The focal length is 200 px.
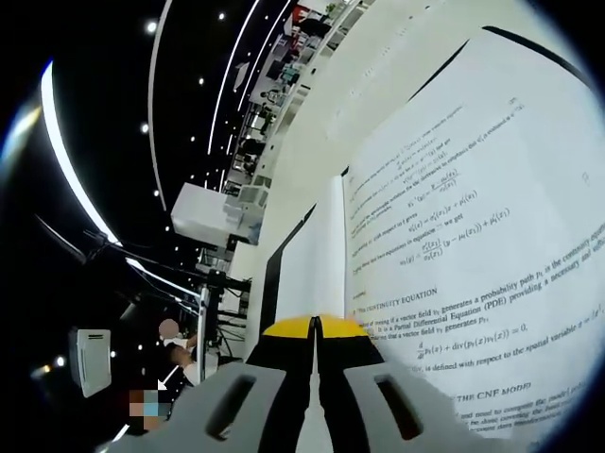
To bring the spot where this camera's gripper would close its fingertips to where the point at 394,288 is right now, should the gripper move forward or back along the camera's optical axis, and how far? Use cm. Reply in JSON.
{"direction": "back", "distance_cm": 3.9}

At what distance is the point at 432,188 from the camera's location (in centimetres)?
8.0

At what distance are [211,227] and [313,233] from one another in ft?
14.179

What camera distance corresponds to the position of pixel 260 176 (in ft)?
9.764

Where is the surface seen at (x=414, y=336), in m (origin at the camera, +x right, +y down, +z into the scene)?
(0.043, 0.044, 0.066)

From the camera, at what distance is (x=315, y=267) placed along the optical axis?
18.1 centimetres

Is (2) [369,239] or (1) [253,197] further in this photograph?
(1) [253,197]

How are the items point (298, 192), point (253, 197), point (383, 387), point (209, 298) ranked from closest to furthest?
point (383, 387), point (298, 192), point (209, 298), point (253, 197)

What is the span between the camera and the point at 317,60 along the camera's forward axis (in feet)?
4.786

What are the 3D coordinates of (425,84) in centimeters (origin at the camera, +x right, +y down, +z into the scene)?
(8.0, -10.2, 9.3)

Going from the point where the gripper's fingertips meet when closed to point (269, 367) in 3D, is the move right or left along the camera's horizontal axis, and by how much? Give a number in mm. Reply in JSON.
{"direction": "left", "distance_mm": 19}

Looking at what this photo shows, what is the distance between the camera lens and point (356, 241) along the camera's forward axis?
0.127 m

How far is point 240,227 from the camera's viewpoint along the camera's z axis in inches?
161.71

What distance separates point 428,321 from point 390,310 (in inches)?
0.87

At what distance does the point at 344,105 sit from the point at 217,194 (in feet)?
15.240

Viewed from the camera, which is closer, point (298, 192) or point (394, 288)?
point (394, 288)

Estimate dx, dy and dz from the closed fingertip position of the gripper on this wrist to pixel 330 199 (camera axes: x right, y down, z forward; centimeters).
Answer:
(1.4, -9.0, 5.3)

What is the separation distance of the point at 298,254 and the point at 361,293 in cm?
14.4

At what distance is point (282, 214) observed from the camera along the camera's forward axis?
1.353 ft

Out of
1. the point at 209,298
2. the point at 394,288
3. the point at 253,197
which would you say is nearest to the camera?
the point at 394,288

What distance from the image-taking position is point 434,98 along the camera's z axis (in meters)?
0.085

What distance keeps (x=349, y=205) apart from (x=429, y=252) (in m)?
0.083

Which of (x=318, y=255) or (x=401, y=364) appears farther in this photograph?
(x=318, y=255)

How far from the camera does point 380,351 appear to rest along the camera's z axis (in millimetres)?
80

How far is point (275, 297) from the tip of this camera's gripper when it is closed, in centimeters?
18.6

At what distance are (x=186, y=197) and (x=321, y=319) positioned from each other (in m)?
4.924

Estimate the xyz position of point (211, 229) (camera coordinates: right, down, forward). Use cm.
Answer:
(-218.2, -2.6, 400.2)
